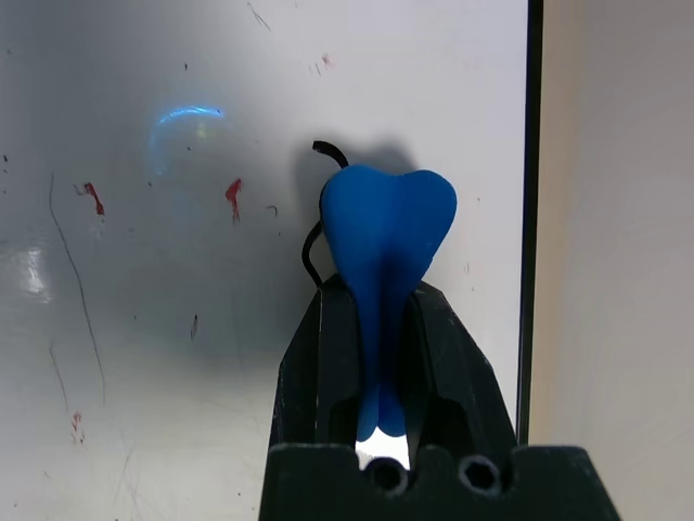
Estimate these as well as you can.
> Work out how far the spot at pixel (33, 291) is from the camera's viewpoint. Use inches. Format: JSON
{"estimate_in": 4.1}
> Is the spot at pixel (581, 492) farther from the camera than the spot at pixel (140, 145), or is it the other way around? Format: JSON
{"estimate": "spot at pixel (140, 145)"}
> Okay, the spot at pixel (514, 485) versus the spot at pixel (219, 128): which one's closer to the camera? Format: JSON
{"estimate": "spot at pixel (514, 485)"}
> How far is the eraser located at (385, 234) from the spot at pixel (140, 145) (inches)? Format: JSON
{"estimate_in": 2.7}
